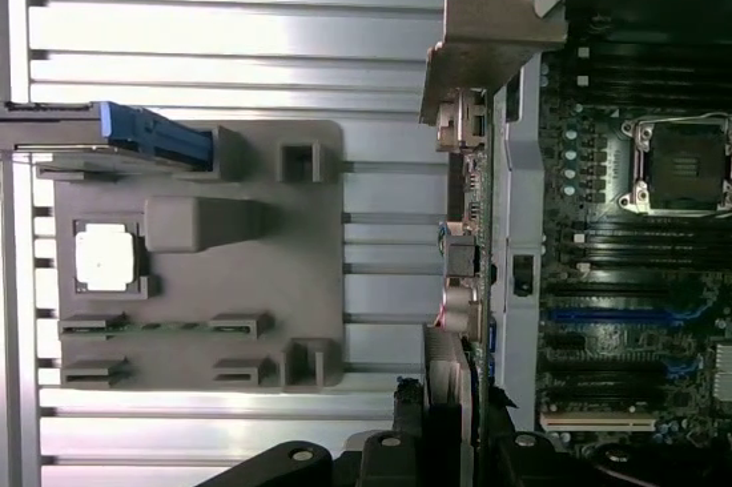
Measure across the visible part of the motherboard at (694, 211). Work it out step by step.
True span ≈ 30.6 cm
Endpoints: (694, 48), (694, 445)
Apparent span = 445 - 48 = 397 px
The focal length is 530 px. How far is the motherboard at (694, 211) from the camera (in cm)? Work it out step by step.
Depth = focal length · true span / apparent span = 530 · 30.6 / 397 = 40.9 cm
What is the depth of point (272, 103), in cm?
40.5
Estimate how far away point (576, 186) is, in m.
0.40
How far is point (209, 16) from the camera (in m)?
0.40
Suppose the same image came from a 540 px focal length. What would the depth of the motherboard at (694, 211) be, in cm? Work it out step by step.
Depth = focal length · true span / apparent span = 540 · 30.6 / 397 = 41.6 cm
